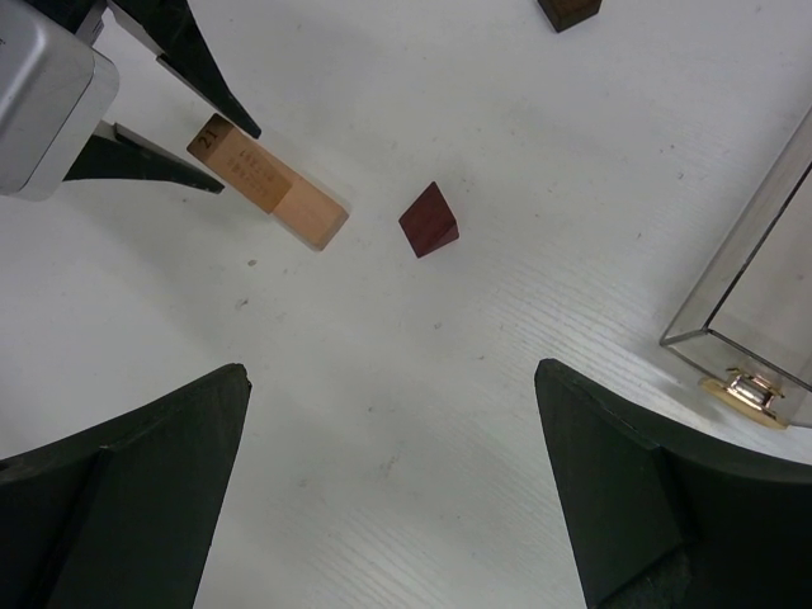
**What's the remaining forward stroke to the dark reddish-brown cube seen at (426, 222)? Use centimeters.**
15.0

**Left/right offset of the dark reddish-brown cube seen at (426, 222) with respect to the end effector? Use centimeters. Positive means right.**
+1.7

